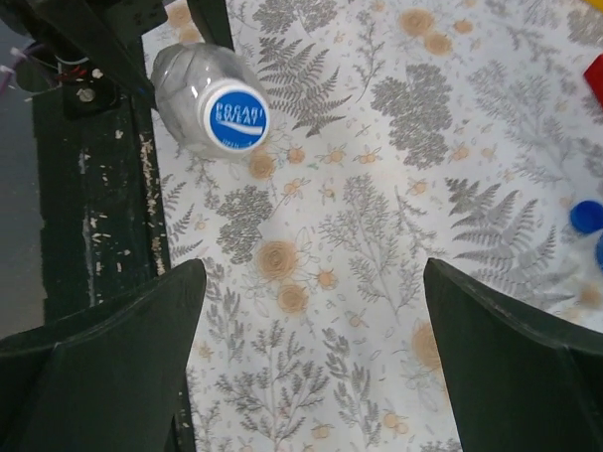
If the bottle at [211, 98] were turned to face the cap at [588, 216], would it be facing to the left or right in the photo?
right

Is the horizontal gap from the bottle at [211, 98] to the left edge bigger than half the image width?
no

Lowering the maximum range of a depth filter until one of the cap at [588, 216] or the bottle at [211, 98] is dropped, which goes first?
the cap

Flicking between left and right images of a stereo camera here, which would appear to jump more: the bottle at [211, 98] or the cap at [588, 216]?
the bottle

Scanning sideways across the image, starting from which edge, left or right, would the cap at [588, 216] turn up sooner?
right

